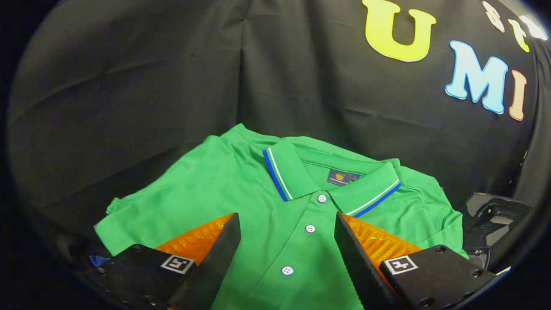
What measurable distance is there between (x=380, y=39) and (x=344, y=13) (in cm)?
18.8

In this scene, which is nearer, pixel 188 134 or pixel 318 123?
pixel 188 134

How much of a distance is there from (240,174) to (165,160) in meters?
0.57

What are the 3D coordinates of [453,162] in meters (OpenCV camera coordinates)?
(0.797, 0.063, 0.608)

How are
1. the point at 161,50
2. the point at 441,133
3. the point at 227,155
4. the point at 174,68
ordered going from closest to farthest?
the point at 227,155, the point at 161,50, the point at 174,68, the point at 441,133

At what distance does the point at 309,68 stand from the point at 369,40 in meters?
0.28

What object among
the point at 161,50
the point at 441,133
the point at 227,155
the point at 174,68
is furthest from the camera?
the point at 441,133

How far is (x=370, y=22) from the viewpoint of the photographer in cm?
51.5

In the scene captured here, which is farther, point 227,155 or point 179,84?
point 179,84

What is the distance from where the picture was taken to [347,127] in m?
0.77

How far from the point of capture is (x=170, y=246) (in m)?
0.09

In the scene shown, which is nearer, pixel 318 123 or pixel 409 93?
pixel 409 93

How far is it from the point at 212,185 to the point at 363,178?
0.559 feet

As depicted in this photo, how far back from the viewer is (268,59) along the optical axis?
0.68 m

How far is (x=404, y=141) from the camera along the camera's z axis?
684 mm

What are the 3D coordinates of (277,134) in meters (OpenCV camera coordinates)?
(0.009, -0.103, 0.862)

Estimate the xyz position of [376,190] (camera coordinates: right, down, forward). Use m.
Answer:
(0.114, 0.049, 0.197)

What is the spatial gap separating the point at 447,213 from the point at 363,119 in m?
0.63

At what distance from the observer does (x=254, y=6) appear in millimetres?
541

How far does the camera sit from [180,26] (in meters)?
0.42

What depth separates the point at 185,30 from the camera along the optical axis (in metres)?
0.44

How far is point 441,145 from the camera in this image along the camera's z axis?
2.000ft

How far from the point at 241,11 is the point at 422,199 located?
0.83 meters
